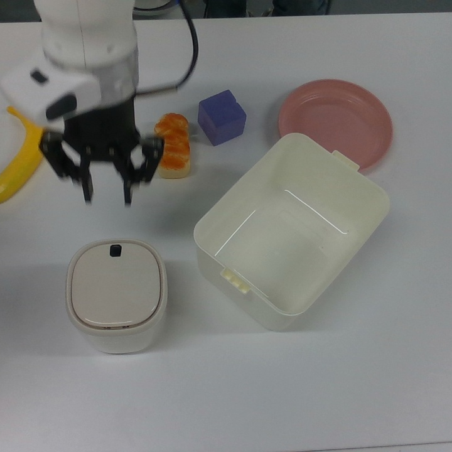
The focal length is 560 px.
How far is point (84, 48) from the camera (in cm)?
48.3
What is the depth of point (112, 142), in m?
0.58
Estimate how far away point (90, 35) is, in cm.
47.4
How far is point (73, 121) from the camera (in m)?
0.56
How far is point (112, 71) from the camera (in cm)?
50.6
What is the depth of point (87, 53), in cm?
48.6
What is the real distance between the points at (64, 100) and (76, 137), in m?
0.08
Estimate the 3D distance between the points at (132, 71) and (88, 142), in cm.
9.1
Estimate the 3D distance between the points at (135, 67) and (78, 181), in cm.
17.9
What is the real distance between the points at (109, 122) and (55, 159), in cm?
10.7
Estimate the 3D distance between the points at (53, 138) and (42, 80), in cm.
12.0
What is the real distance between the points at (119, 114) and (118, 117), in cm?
0.4
